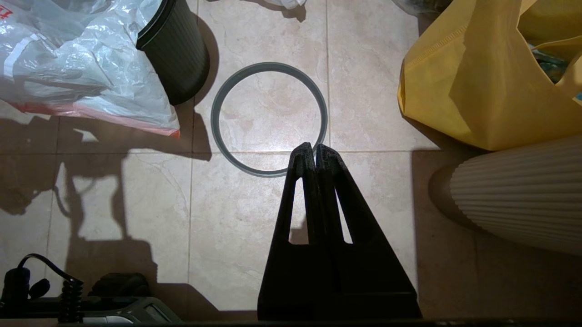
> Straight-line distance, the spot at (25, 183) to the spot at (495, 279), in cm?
102.8 centimetres
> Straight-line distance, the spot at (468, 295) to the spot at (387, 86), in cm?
47.2 centimetres
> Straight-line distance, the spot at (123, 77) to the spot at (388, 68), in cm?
53.0 centimetres
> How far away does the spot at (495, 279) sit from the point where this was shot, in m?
0.603 metres
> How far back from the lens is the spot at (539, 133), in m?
0.395 metres
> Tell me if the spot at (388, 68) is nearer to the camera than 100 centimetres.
yes
